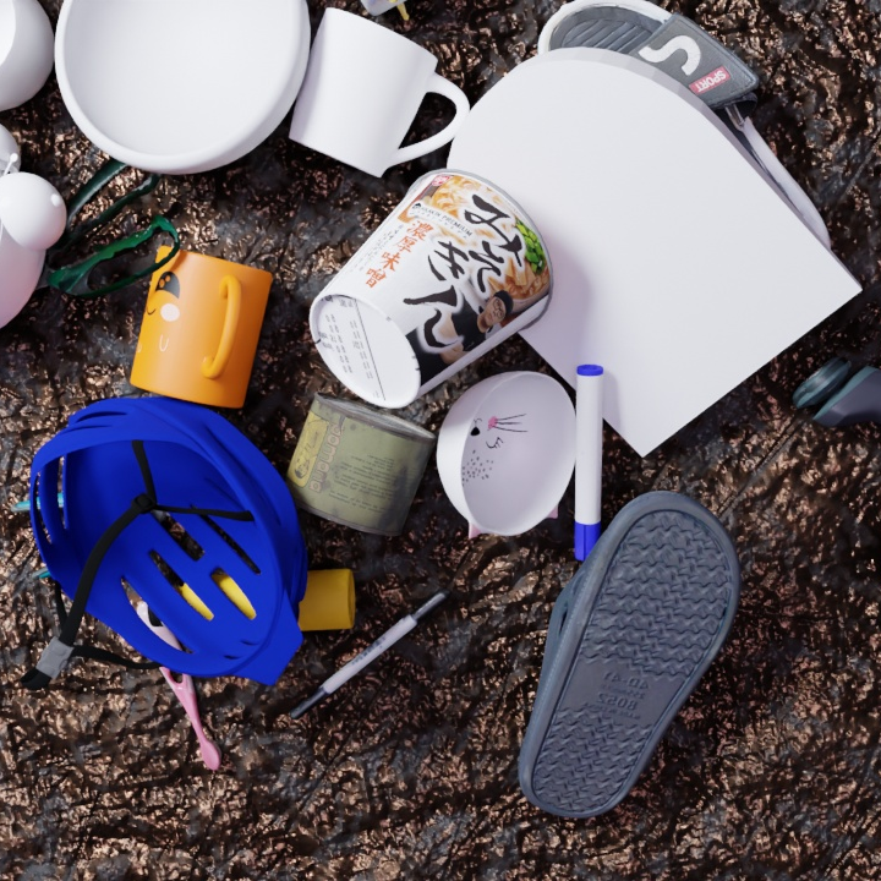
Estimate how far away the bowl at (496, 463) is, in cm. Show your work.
Edge pixels: (505, 372), (505, 536)
True size ≈ 11.4 cm
Size in the image = 536 - 372 = 164 px
Focal length ≈ 1120 px
Depth = focal length · true size / size in the image = 1120 · 11.4 / 164 = 77.9 cm
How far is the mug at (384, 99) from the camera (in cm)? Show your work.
Edge pixels: (309, 54), (463, 122)
True size ≈ 11.4 cm
Size in the image = √((463 - 309)² + (122 - 54)²) = 168 px
Depth = focal length · true size / size in the image = 1120 · 11.4 / 168 = 76.0 cm
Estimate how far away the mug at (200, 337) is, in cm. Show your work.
Edge pixels: (213, 256), (180, 400)
True size ≈ 10.0 cm
Size in the image = √((213 - 180)² + (400 - 256)²) = 148 px
Depth = focal length · true size / size in the image = 1120 · 10.0 / 148 = 75.7 cm
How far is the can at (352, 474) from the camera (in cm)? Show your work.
Edge pixels: (297, 443), (418, 488)
True size ≈ 9.0 cm
Size in the image = √((418 - 297)² + (488 - 443)²) = 129 px
Depth = focal length · true size / size in the image = 1120 · 9.0 / 129 = 78.1 cm
